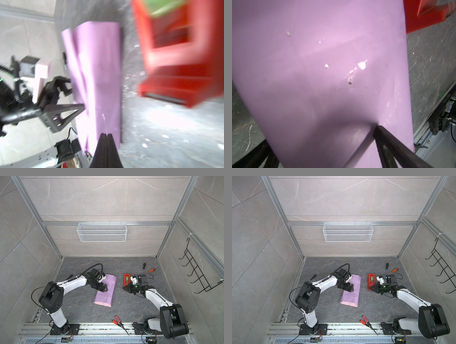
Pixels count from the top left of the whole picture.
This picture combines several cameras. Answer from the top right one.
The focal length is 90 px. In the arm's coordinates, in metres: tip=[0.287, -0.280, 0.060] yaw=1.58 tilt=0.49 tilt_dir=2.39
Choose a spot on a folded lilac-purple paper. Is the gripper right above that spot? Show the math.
Folded lilac-purple paper: pixel (312, 72)
Where the gripper would land: (329, 133)
Offset right in the picture ≈ -0.021 m
Offset up in the picture ≈ 0.059 m
Picture right, in the arm's axes = (cos(yaw), sin(yaw)) = (cos(1.58), sin(1.58)) = (-0.009, 1.000)
Picture up, in the arm's axes = (-sin(yaw), cos(yaw)) = (-1.000, -0.009)
Move = offset right * picture right + offset up * picture up = -0.021 * (-0.009, 1.000) + 0.059 * (-1.000, -0.009) = (-0.059, -0.022) m
Goal = tip + move = (0.287, -0.280) + (-0.059, -0.022) = (0.228, -0.302) m
Length of the move = sqrt((-0.059)^2 + (-0.022)^2) = 0.063 m
Lined up (within 0.02 m)? 0.063 >= 0.02, so no
